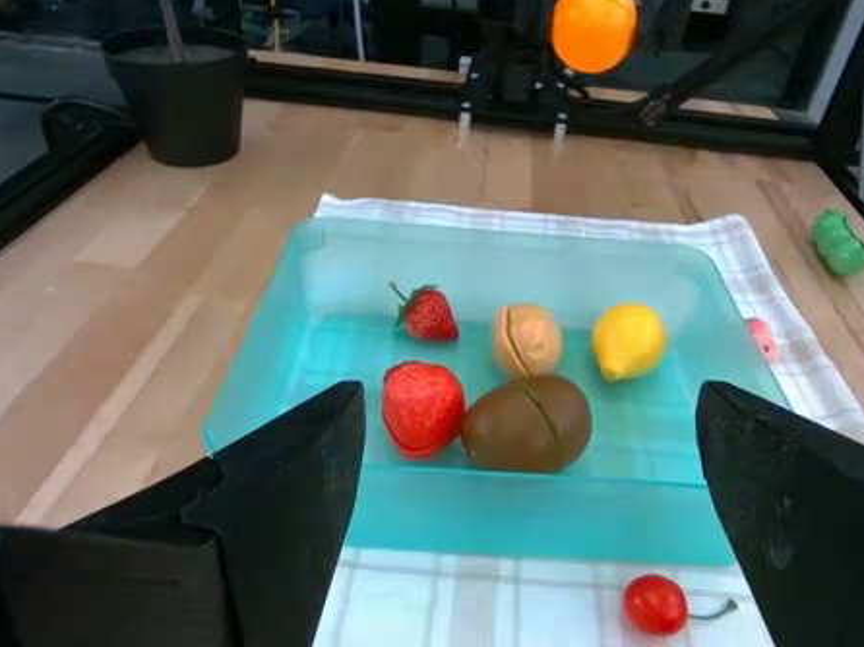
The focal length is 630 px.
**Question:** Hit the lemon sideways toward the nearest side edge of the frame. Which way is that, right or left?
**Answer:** right

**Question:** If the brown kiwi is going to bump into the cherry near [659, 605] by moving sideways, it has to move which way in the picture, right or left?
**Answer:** right

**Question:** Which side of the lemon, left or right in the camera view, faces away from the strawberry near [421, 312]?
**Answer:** right

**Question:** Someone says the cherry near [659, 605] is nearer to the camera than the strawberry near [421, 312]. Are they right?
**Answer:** yes

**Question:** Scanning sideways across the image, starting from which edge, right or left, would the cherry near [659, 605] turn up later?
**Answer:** left

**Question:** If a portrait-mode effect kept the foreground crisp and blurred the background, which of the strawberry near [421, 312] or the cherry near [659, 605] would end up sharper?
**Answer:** the cherry

